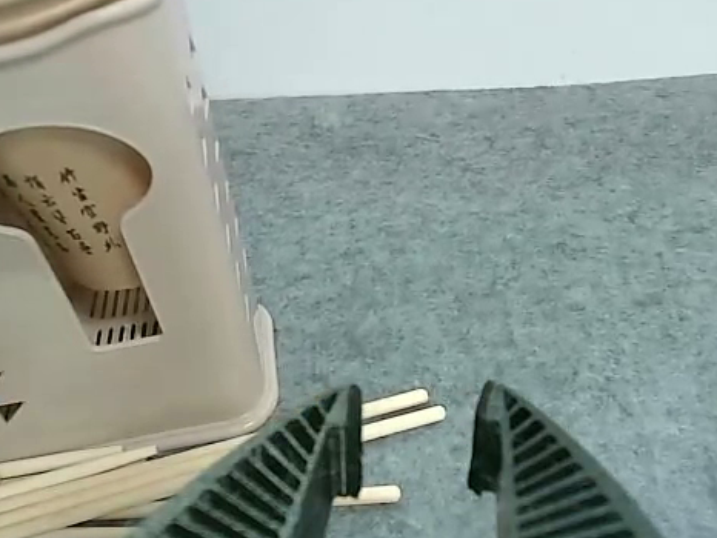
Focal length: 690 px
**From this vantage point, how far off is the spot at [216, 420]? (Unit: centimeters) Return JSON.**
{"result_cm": 25.9}

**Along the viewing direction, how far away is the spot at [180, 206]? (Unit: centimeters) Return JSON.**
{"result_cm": 19.8}

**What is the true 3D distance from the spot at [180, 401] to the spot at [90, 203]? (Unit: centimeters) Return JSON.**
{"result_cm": 8.4}

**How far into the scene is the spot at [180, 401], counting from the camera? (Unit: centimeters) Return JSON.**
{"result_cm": 24.8}

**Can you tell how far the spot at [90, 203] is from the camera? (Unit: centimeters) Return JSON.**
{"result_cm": 19.5}

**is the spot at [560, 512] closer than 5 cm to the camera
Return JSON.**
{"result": false}

